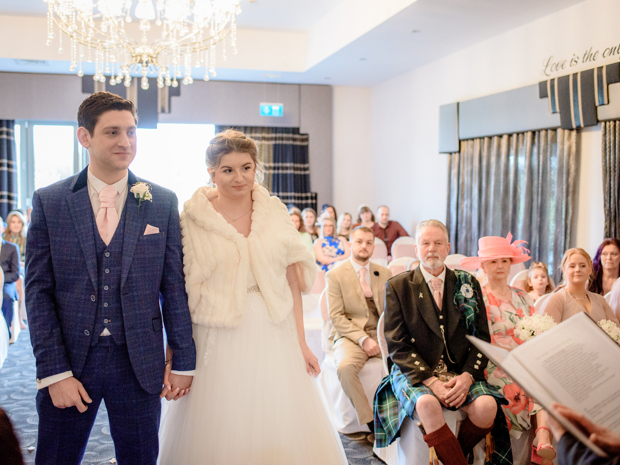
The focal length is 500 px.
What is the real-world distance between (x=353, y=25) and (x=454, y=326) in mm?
5512

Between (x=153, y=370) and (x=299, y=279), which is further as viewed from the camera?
(x=299, y=279)

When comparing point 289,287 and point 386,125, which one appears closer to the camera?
point 289,287

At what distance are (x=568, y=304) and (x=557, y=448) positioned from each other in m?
2.17

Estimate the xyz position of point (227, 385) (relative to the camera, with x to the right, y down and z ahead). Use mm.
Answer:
(-310, 572, 1879)

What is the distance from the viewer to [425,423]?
2318mm

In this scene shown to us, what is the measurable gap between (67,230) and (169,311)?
16.9 inches

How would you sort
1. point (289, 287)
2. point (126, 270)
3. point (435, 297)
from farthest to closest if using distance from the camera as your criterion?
point (435, 297)
point (289, 287)
point (126, 270)

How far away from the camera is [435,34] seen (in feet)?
21.9

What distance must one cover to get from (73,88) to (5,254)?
441 centimetres

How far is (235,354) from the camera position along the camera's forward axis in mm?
1912

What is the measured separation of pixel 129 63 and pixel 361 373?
170 inches

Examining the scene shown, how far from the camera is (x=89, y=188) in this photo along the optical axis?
1744mm

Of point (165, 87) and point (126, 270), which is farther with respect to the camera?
point (165, 87)

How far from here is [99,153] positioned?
1.68 metres

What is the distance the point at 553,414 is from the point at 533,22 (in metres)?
6.15

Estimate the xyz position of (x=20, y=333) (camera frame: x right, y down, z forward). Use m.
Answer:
(-3.58, 1.25, 6.17)

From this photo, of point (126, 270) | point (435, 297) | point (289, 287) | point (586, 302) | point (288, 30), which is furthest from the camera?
point (288, 30)

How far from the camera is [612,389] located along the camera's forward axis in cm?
122

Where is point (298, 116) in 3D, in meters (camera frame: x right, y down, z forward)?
(-0.23, -2.25, 9.77)

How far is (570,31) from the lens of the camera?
5.57 meters

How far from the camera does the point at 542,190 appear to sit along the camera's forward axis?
5986 mm

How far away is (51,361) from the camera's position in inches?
62.1
